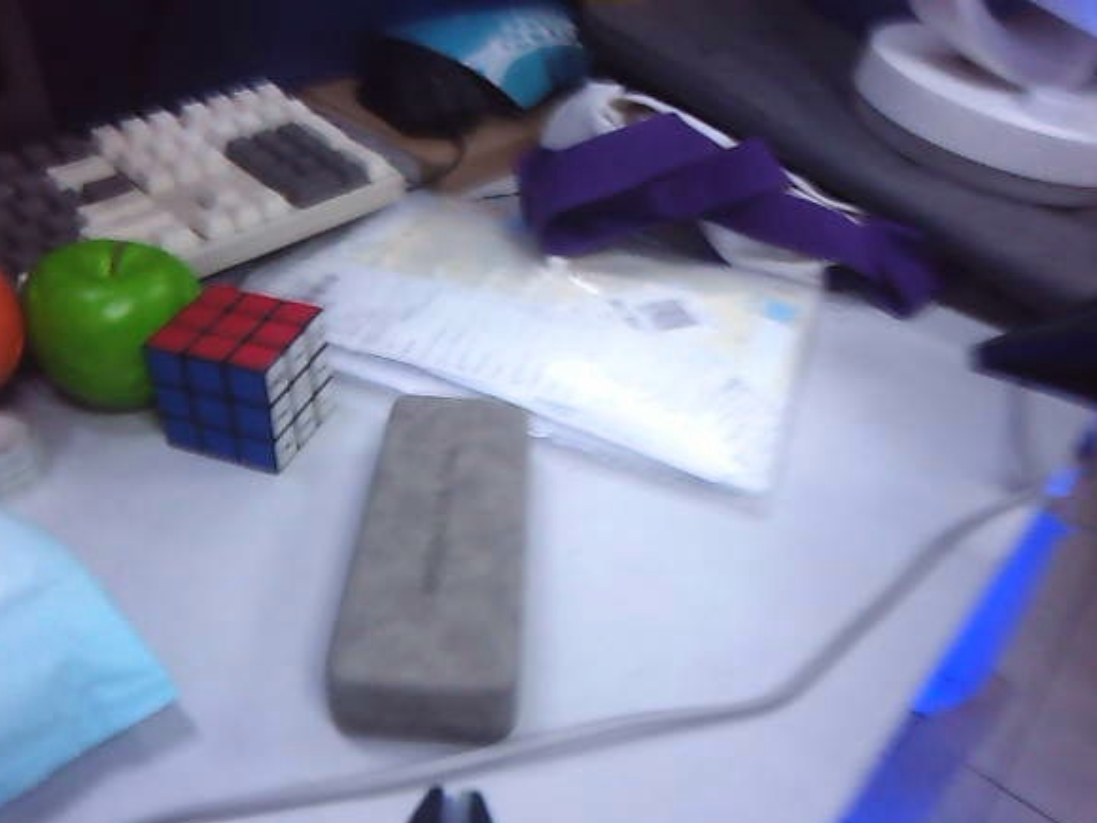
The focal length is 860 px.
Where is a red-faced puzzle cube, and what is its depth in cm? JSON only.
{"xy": [239, 364], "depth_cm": 35.1}
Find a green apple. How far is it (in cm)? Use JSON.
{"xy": [99, 297], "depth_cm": 37.1}
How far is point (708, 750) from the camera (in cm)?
29.3
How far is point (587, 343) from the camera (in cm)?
46.0
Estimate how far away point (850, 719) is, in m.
0.305
